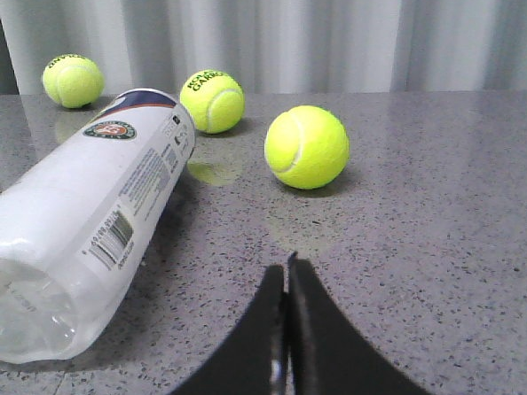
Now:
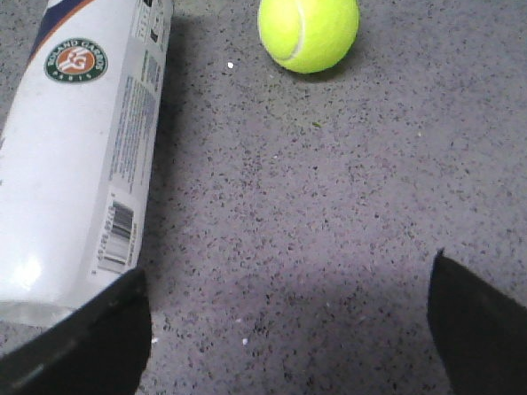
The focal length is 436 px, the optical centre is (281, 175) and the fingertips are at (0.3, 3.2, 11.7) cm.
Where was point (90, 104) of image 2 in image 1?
[115, 150]
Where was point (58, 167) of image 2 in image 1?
[77, 174]
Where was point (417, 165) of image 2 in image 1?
[418, 249]
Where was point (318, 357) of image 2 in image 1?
out of view
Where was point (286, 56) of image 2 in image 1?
[288, 166]
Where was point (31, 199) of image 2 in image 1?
[45, 187]
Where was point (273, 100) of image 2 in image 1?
[276, 207]
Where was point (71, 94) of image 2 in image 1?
[101, 142]
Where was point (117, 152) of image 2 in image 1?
[130, 183]
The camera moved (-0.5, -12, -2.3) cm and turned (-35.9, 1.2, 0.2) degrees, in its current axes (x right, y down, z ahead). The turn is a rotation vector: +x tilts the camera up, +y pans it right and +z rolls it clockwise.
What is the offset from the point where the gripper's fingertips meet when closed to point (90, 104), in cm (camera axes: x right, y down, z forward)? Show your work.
Match in image 1: (115, 150)
Lens distortion: small
Without the rotation = (115, 150) rotated by (35.9, -1.2, -0.2) degrees = (54, -182)
Shift in y = -182 − 104 = -286 px
Pixels from centre = -182 − 175 = -357 px
Depth = (focal length × move down − pixels from centre × move ahead) ÷ shift = (436 × (-12) − (-357) × (-2.3)) ÷ (-286) = (-5232 − 821.1) ÷ (-286) = -6053.1 ÷ (-286) = 21.2 cm
Right of the camera = (x − centre x) × depth ÷ focal length = (90 − 281) × 21.2 ÷ 436 = -9.3 cm
Down from the camera = (y − centre y) × depth ÷ focal length = (104 − 175) × 21.2 ÷ 436 = -3.5 cm
From the fingertips = (right, down, depth) − fingertips = (-9.3, -3.5, 21.2) − (0.3, 3.2, 11.7) = (-9.6, -6.7, 9.5) cm
Between the fingers? no
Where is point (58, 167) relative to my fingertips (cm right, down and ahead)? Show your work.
Match in image 1: (77, 174)
Lens distortion: small
Without the rotation = (77, 174) rotated by (35.9, -1.2, -0.2) degrees = (15, -143)
Shift in y = -143 − 167 = -310 px
Pixels from centre = -143 − 175 = -318 px
Depth = (focal length × move down − pixels from centre × move ahead) ÷ shift = (436 × (-12) − (-318) × (-2.3)) ÷ (-310) = (-5232 − 731.4) ÷ (-310) = -5963.4 ÷ (-310) = 19.2 cm
Right of the camera = (x − centre x) × depth ÷ focal length = (58 − 281) × 19.2 ÷ 436 = -9.8 cm
Down from the camera = (y − centre y) × depth ÷ focal length = (167 − 175) × 19.2 ÷ 436 = -0.4 cm
From the fingertips = (right, down, depth) − fingertips = (-9.8, -0.4, 19.2) − (0.3, 3.2, 11.7) = (-10.1, -3.6, 7.5) cm
Between the fingers? no
